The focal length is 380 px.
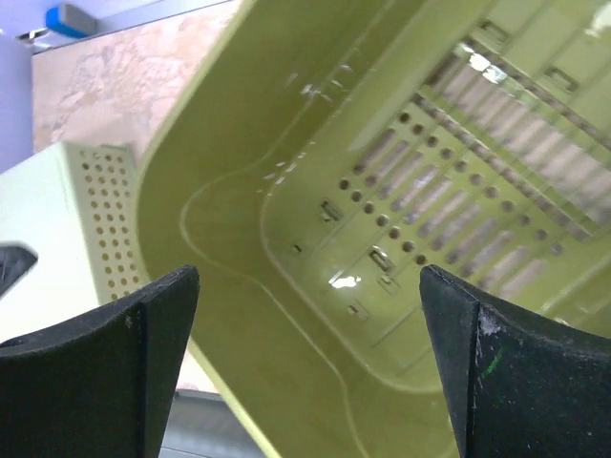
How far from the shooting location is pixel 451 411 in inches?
4.70

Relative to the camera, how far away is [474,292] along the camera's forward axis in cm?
11.1

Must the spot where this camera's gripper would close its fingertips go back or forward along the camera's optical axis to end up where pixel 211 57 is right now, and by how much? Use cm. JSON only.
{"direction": "forward", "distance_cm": 6.6}

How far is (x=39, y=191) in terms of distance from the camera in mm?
410

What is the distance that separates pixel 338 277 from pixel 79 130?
416 mm

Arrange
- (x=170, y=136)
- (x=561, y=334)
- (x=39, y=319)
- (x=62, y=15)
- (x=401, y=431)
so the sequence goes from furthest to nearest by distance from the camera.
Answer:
(x=62, y=15), (x=39, y=319), (x=401, y=431), (x=170, y=136), (x=561, y=334)

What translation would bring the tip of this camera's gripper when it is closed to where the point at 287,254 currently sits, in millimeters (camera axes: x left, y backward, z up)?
(22, -217, -4)

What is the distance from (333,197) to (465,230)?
0.118 m

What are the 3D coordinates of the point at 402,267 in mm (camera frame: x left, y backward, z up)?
(-78, -325, -29)

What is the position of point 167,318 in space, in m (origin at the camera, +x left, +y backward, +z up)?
(0.046, -0.118, -0.027)

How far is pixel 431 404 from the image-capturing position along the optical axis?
1.023ft

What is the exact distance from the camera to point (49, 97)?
0.528m

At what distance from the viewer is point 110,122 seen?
0.482 metres

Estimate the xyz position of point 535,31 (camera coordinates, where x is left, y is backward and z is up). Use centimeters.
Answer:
(-17.1, -28.3, 15.6)

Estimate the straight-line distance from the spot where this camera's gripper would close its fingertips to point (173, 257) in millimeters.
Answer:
157

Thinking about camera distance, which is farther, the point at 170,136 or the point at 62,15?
the point at 62,15

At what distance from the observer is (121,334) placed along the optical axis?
0.294ft

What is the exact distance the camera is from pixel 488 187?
0.981 ft

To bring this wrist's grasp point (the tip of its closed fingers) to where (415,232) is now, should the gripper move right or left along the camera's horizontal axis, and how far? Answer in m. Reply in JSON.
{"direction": "right", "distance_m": 0.090}

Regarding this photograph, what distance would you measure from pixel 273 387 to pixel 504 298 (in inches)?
7.54

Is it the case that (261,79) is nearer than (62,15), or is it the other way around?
(261,79)

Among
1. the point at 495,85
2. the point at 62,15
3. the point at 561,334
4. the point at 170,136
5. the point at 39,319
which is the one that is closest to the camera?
the point at 561,334

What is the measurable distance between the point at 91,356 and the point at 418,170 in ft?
0.952

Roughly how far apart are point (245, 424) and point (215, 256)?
0.140 m

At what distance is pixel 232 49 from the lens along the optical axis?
218 mm

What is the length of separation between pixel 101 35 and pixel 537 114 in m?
0.523
